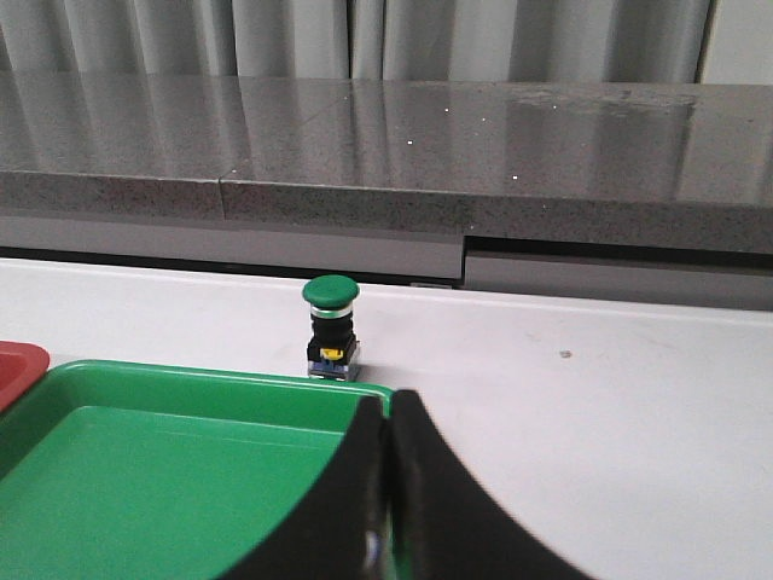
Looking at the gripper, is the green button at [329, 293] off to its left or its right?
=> left
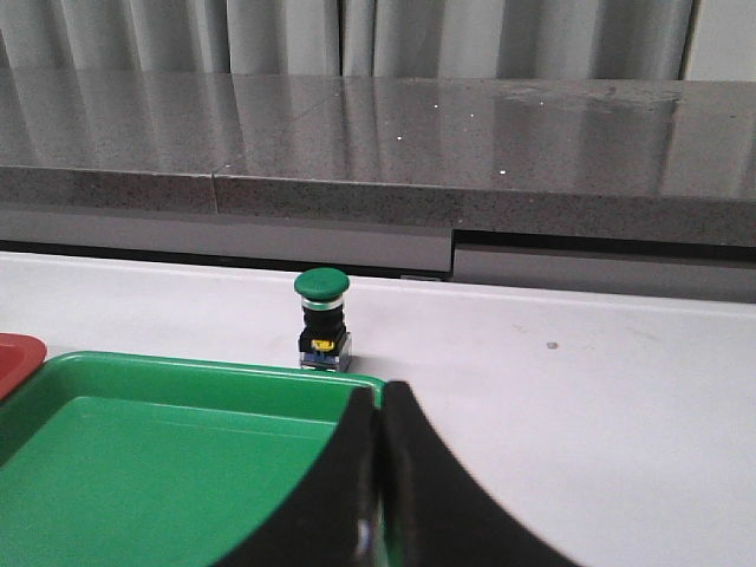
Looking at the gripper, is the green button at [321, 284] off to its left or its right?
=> left
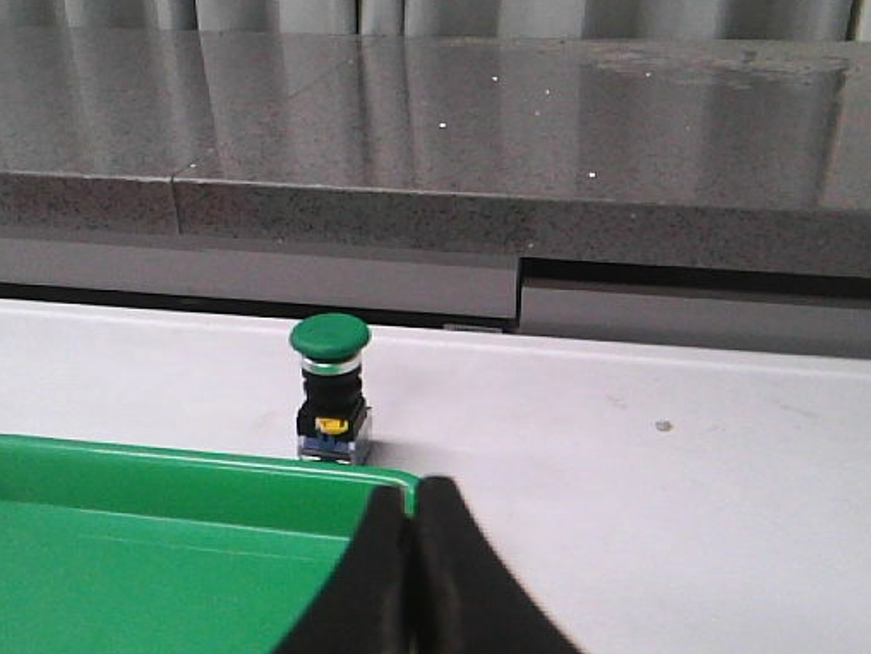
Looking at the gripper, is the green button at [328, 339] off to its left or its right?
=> left
